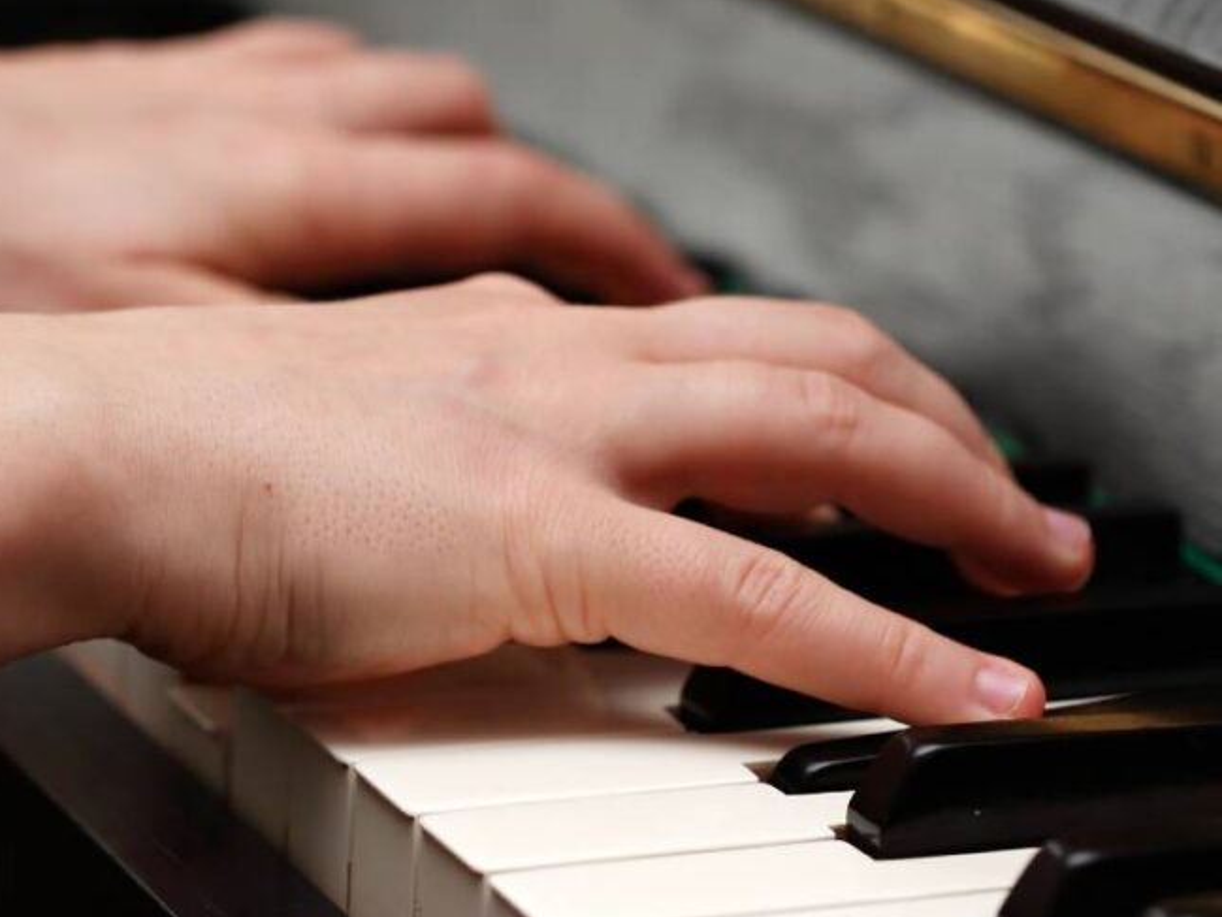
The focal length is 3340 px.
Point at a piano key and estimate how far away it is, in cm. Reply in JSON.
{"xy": [518, 782], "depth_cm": 45.2}
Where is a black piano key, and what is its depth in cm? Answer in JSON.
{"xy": [936, 573], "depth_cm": 50.4}
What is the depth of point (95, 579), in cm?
46.2
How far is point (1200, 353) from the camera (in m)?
0.522
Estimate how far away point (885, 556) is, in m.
0.504
